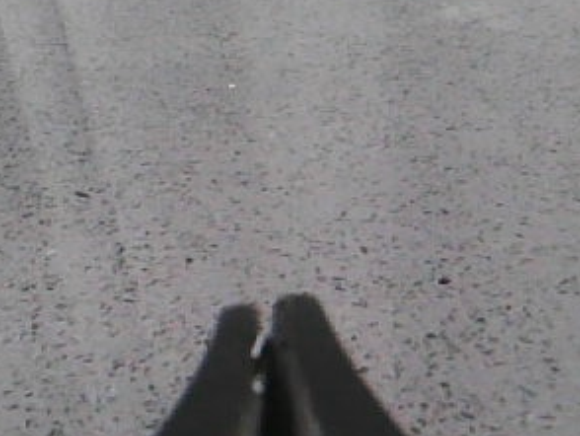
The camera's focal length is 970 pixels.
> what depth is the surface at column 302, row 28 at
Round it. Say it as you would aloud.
Eighteen inches
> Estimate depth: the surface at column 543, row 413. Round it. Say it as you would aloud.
Nine inches
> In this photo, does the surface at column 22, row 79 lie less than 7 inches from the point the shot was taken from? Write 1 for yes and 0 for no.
0
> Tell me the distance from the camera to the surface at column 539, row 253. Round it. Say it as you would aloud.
Eleven inches
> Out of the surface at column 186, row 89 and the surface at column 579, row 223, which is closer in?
The surface at column 579, row 223
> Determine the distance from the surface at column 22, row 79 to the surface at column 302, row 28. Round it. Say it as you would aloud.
Five inches
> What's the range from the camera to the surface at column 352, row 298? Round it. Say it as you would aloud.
Eleven inches
